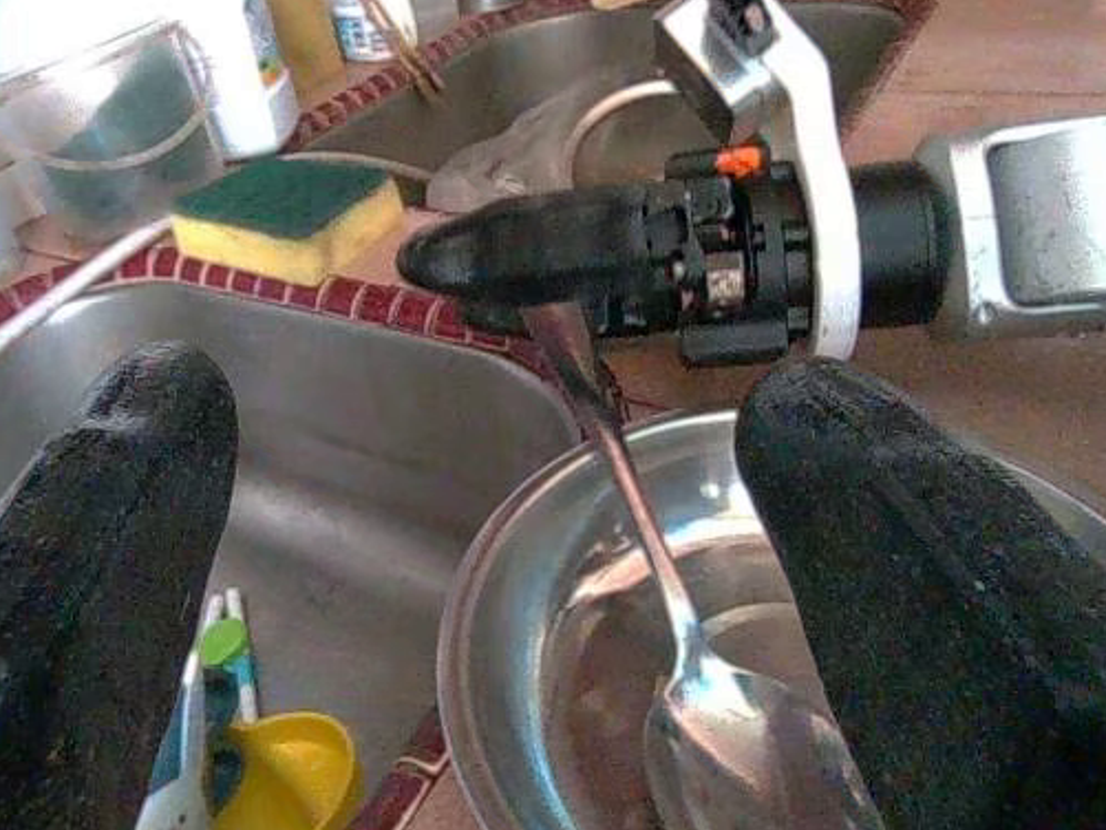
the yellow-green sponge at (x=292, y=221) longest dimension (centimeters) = 10.7
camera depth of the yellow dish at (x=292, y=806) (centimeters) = 32.0
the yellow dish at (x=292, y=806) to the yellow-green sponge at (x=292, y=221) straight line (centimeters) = 23.6
